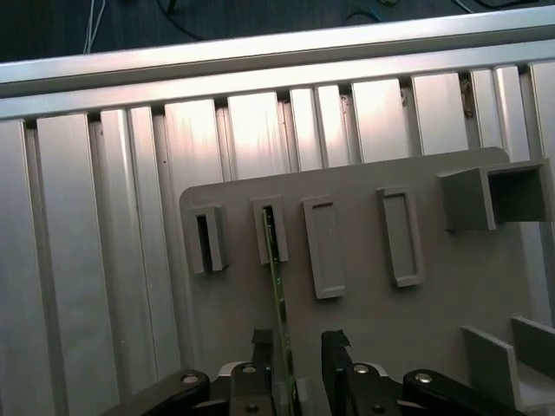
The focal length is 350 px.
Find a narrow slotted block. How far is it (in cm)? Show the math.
Position in the image: (397, 207)
Edges: (394, 187), (408, 285)
Size in pixels = √((408 - 394)² + (285 - 187)²) = 99 px
Physical size ≈ 5.7 cm
Depth = focal length · physical size / size in pixels = 350 · 5.7 / 99 = 20.2 cm
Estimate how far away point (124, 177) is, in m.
0.214
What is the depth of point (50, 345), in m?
0.208
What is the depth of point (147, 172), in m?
0.215
